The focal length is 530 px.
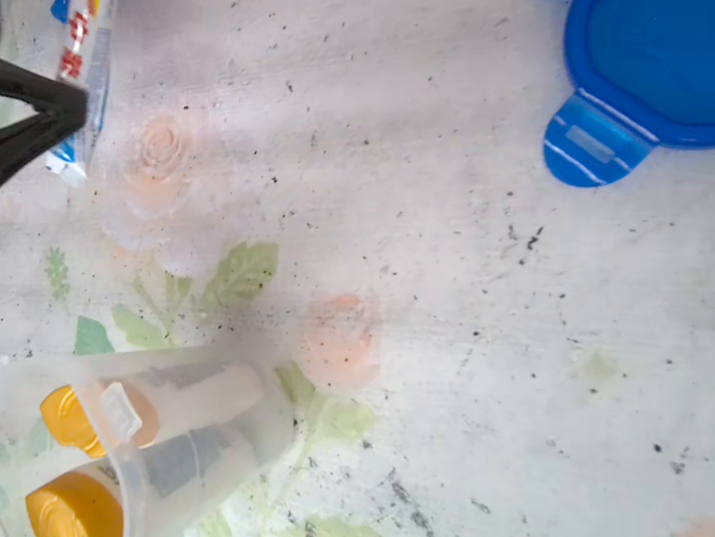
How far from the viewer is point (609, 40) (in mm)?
240

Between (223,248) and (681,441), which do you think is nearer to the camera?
(681,441)

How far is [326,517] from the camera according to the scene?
0.892 ft

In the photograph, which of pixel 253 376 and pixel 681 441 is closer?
pixel 681 441

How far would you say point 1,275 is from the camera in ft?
1.114

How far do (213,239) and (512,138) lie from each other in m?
0.153

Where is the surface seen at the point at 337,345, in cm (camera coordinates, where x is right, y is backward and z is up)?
(-1.2, -27.3, -3.6)

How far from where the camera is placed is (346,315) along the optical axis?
272 mm

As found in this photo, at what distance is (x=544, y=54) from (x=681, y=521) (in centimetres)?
17.6

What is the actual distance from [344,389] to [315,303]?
0.042m

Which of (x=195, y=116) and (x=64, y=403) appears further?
(x=195, y=116)

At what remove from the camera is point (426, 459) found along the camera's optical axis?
261mm

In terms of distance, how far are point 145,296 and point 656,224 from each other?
24.6 cm

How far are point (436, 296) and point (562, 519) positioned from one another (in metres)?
0.096

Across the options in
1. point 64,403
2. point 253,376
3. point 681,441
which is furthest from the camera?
point 253,376

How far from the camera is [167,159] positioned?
303mm

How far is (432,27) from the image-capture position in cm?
26.6

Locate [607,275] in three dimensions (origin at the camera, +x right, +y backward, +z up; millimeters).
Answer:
(93, -246, -3)

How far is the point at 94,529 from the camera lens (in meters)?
0.169

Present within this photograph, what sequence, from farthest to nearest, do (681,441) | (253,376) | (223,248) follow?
(223,248) → (253,376) → (681,441)

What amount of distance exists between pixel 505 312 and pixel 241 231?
13.3cm

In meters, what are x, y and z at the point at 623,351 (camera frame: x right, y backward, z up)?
(0.098, -0.244, -0.030)

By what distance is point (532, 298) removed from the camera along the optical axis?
25.2cm
